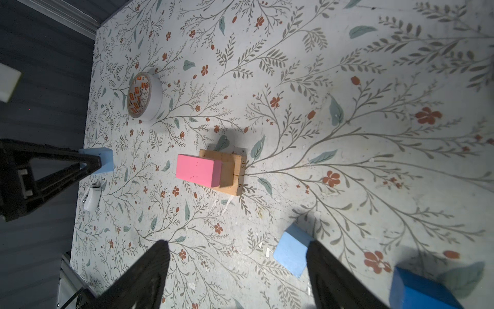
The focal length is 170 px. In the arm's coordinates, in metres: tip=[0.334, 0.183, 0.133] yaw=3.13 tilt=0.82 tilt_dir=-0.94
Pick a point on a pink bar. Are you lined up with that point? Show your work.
Pink bar: at (198, 170)
Going straight down, the gripper lands at: (293, 213)
Offset right in the image ≈ -0.092 m
Offset up in the image ≈ 0.046 m
Image right, in the arm's axes = (cos(yaw), sin(yaw)) = (cos(3.13), sin(3.13)) = (-1.000, 0.012)
Image up, in the arm's axes = (-sin(yaw), cos(yaw)) = (-0.012, -1.000)
Move = offset right · image right + offset up · image up = -0.092 · (-1.000, 0.012) + 0.046 · (-0.012, -1.000) = (0.091, -0.047) m
Target = tip + move = (0.334, 0.183) + (0.091, -0.047) = (0.425, 0.136) m
Distance to move = √(0.091² + (-0.047)²) = 0.102 m
Lined up (within 0.02 m)? 0.102 ≥ 0.02, so no
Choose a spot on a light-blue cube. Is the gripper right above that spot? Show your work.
Light-blue cube: at (290, 251)
Going straight down, the gripper lands at: (293, 213)
Offset right in the image ≈ 0.002 m
Offset up in the image ≈ -0.029 m
Image right, in the arm's axes = (cos(yaw), sin(yaw)) = (cos(3.13), sin(3.13)) = (-1.000, 0.012)
Image up, in the arm's axes = (-sin(yaw), cos(yaw)) = (-0.012, -1.000)
Move = offset right · image right + offset up · image up = 0.002 · (-1.000, 0.012) + (-0.029) · (-0.012, -1.000) = (-0.002, 0.029) m
Target = tip + move = (0.334, 0.183) + (-0.002, 0.029) = (0.332, 0.212) m
Distance to move = √((-0.002)² + 0.029²) = 0.029 m
Lined up (within 0.02 m)? 0.029 ≥ 0.02, so no
